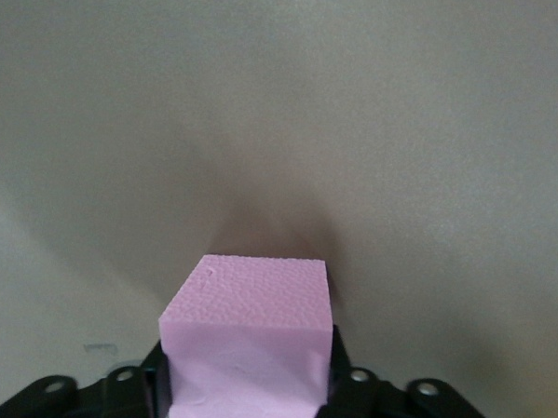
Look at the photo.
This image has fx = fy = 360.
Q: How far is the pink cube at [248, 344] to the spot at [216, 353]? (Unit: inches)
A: 0.5 inches
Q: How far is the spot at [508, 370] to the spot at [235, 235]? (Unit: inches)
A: 5.9 inches
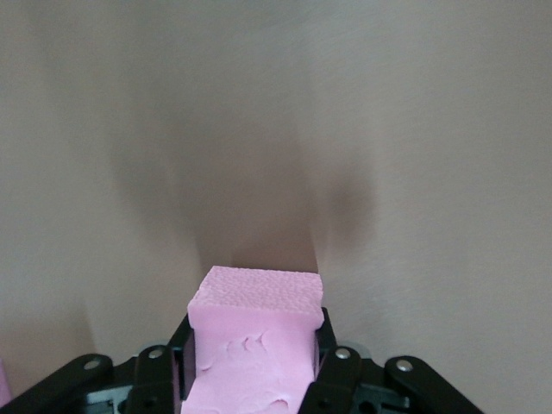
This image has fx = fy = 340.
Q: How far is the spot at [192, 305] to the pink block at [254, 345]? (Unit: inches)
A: 1.1 inches
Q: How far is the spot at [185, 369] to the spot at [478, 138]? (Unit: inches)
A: 6.8 inches
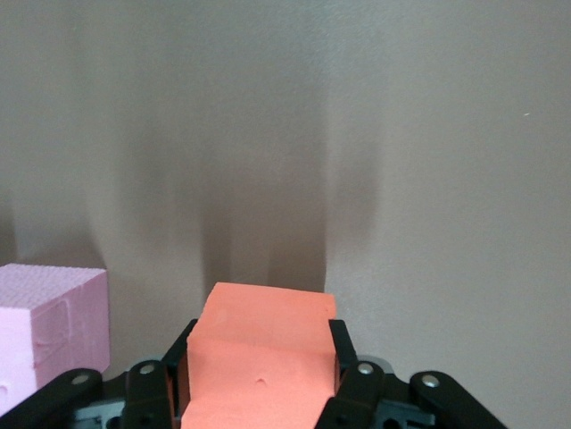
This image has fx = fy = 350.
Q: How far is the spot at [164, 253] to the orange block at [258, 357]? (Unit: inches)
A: 4.0 inches
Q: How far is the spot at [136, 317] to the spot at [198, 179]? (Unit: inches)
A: 3.7 inches
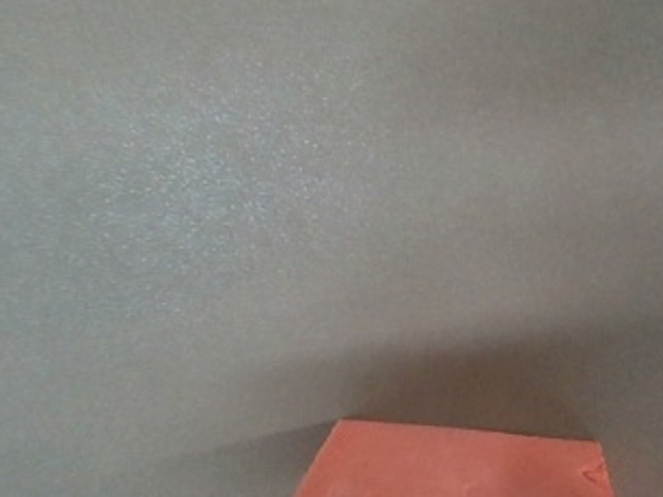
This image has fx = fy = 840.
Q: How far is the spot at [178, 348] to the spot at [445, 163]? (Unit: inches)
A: 3.1 inches
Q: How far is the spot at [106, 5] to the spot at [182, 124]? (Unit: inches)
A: 1.2 inches
